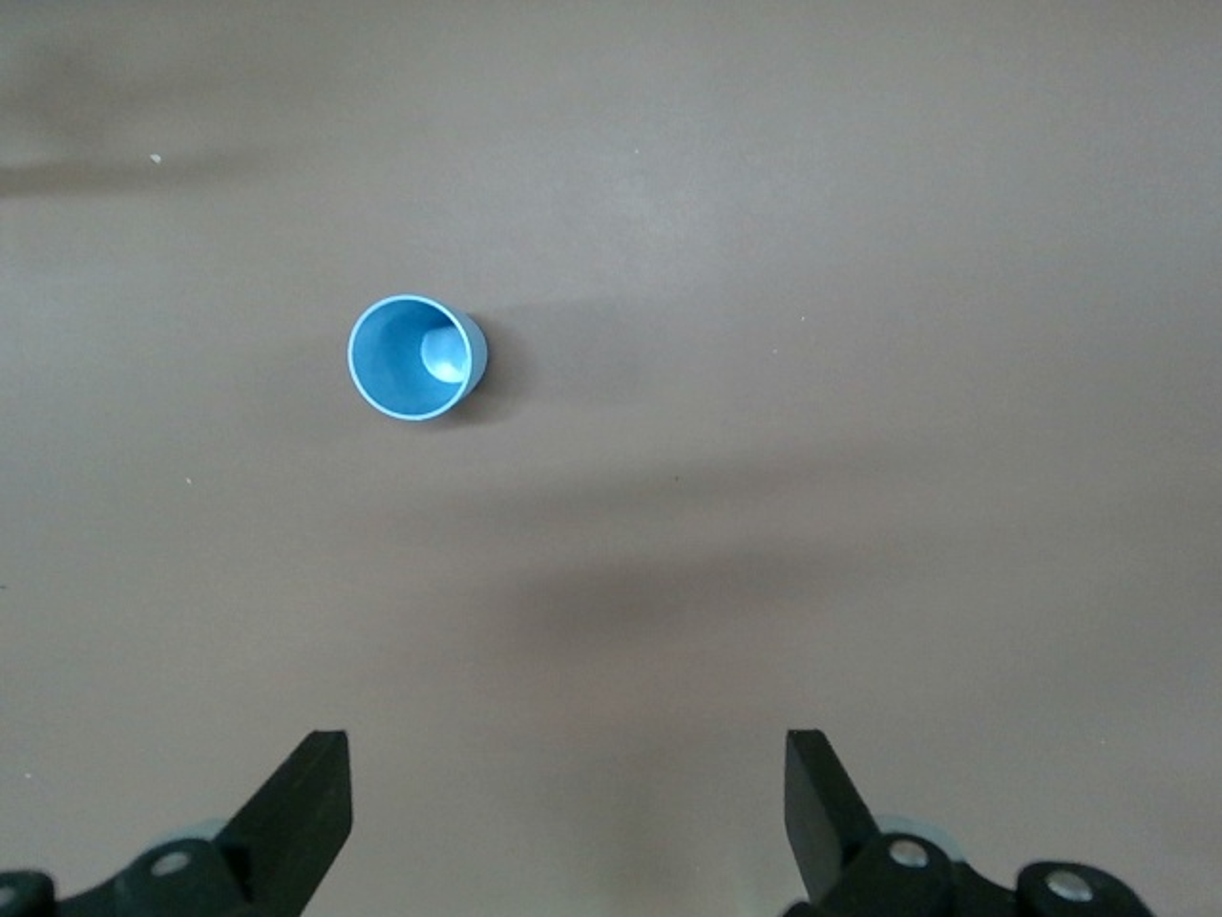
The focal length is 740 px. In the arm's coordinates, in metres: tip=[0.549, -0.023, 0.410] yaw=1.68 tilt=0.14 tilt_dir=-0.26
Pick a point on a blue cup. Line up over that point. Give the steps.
Blue cup: pixel (417, 354)
Spot straight below the gripper: (630, 430)
Offset right in the picture ≈ -0.156 m
Offset up in the picture ≈ 0.061 m
Picture right, in the arm's axes = (cos(yaw), sin(yaw)) = (cos(1.68), sin(1.68)) = (-0.109, 0.994)
Picture up, in the arm's axes = (-sin(yaw), cos(yaw)) = (-0.994, -0.109)
Move = offset right × picture right + offset up × picture up = -0.156 × (-0.109, 0.994) + 0.061 × (-0.994, -0.109) = (-0.044, -0.162) m
Goal = tip + move = (0.549, -0.023) + (-0.044, -0.162) = (0.505, -0.185) m
Distance to move = √((-0.044)² + (-0.162)²) = 0.168 m
Lined up before the move (within 0.02 m)? 0.168 ≥ 0.02, so no
